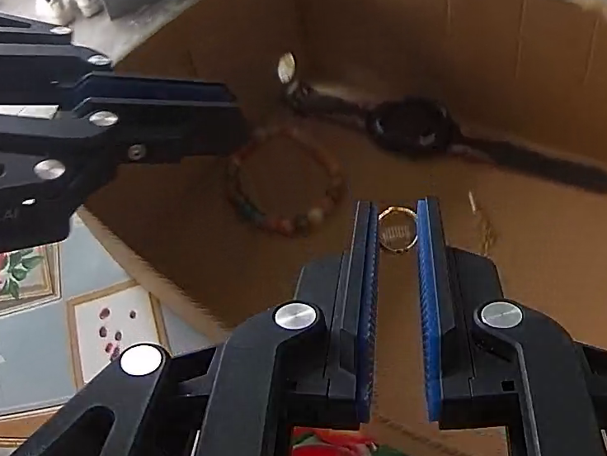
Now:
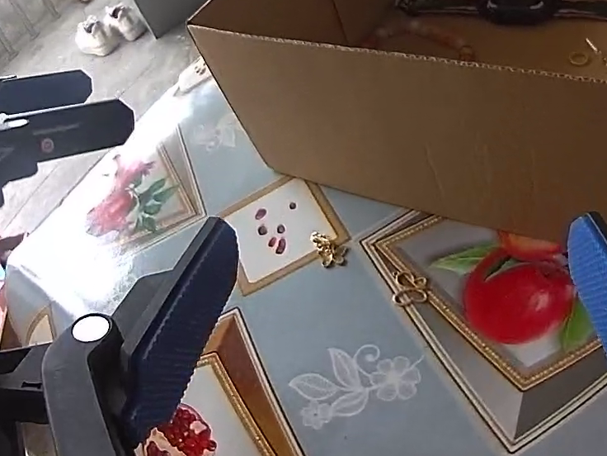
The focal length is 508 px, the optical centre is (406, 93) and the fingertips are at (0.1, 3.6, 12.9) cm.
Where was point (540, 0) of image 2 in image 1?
[433, 131]
